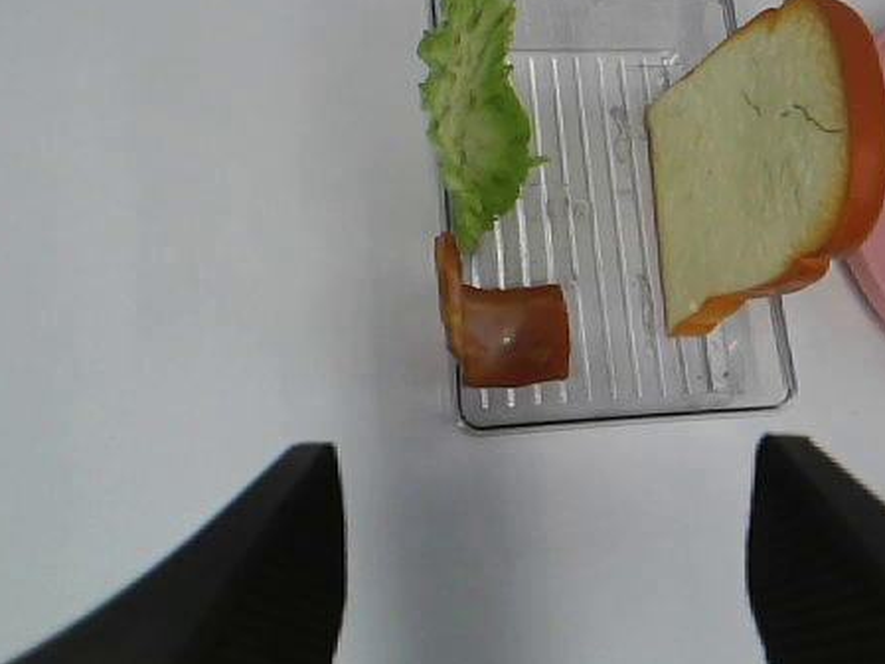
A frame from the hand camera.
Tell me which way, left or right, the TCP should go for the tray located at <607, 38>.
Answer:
right
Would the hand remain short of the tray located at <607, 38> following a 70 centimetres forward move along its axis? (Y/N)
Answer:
N
